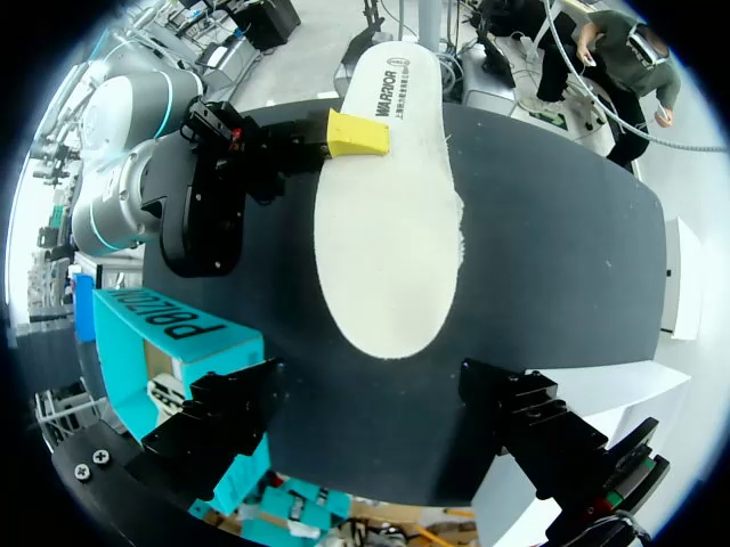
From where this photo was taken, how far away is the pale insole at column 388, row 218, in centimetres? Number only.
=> 13.1
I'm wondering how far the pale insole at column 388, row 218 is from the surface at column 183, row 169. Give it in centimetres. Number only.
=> 13.3
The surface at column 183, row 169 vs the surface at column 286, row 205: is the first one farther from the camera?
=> No
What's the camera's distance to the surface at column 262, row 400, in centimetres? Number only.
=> 7.5
